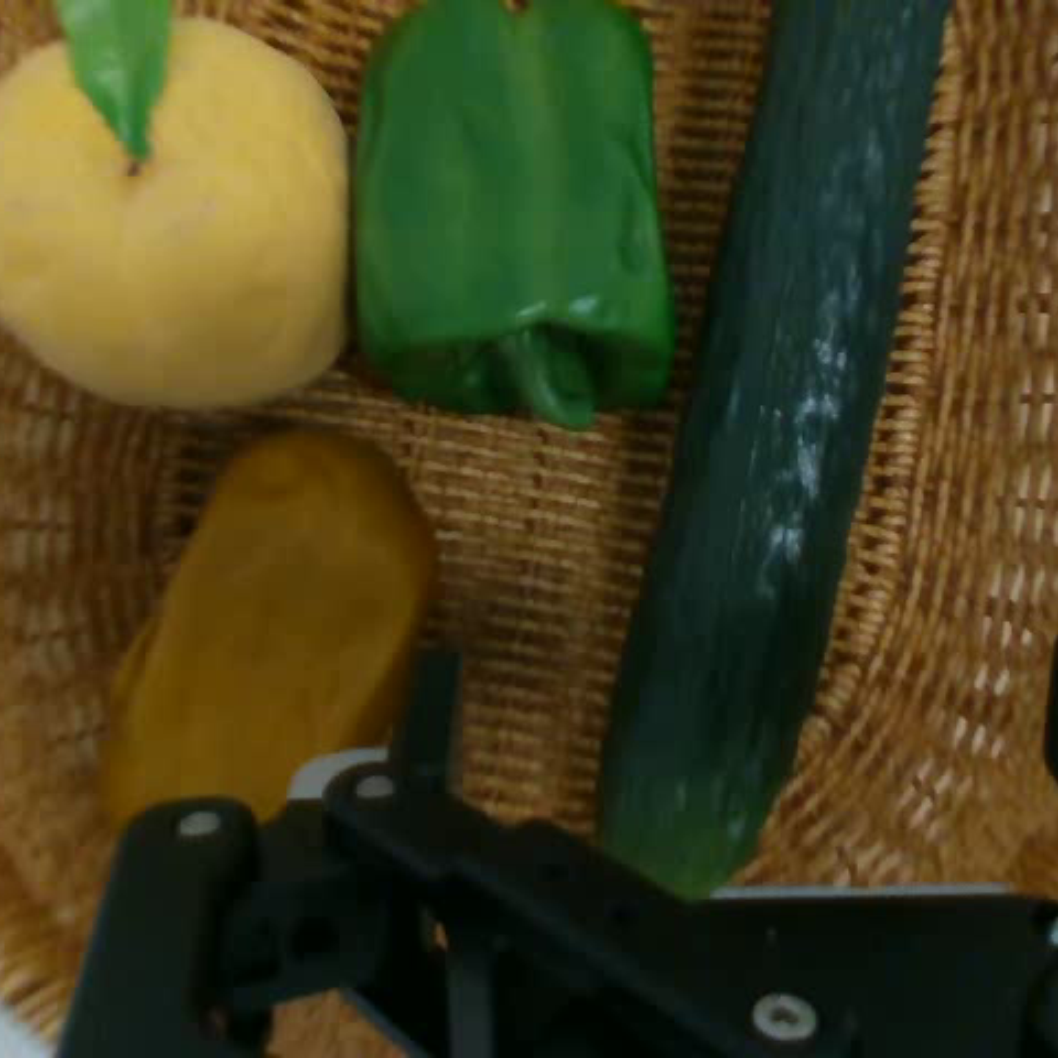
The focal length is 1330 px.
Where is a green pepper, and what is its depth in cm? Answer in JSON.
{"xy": [514, 208], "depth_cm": 25.1}
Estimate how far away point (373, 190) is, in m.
0.256
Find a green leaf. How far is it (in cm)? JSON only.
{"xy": [120, 62], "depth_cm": 25.0}
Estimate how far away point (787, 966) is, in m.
0.099
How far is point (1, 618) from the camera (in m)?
0.282
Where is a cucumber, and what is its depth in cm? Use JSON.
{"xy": [787, 419], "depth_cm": 26.2}
